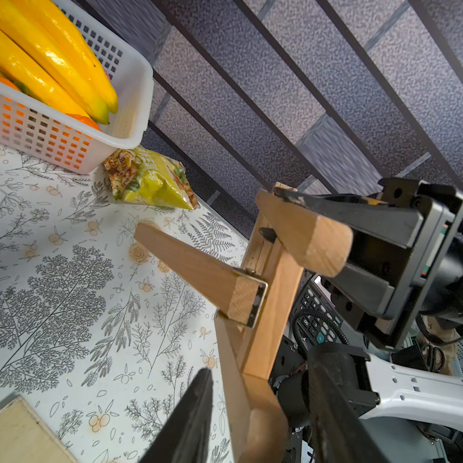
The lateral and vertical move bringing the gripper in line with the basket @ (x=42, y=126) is 248 millimetres left and 53 millimetres up.
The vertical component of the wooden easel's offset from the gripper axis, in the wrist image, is 10 millimetres up.
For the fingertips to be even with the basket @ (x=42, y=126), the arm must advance 255 millimetres.
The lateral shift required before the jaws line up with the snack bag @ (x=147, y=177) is 165 millimetres left.
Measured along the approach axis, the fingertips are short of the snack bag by 319 millimetres.
